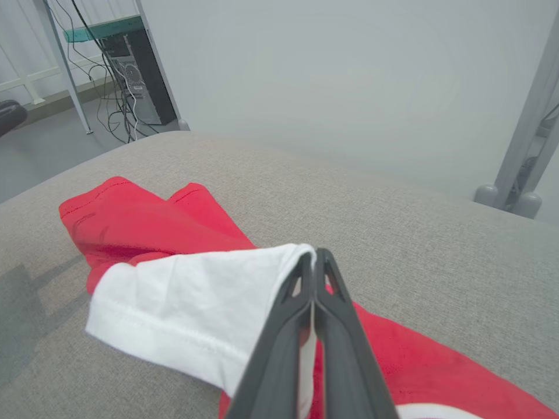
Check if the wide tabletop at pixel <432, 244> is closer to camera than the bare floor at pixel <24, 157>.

Yes.

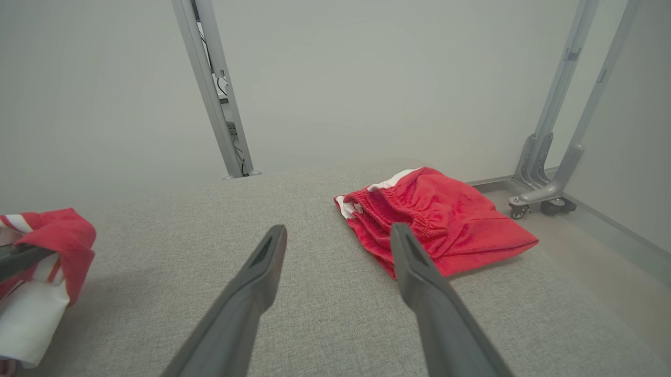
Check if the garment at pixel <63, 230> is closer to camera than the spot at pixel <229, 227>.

Yes.

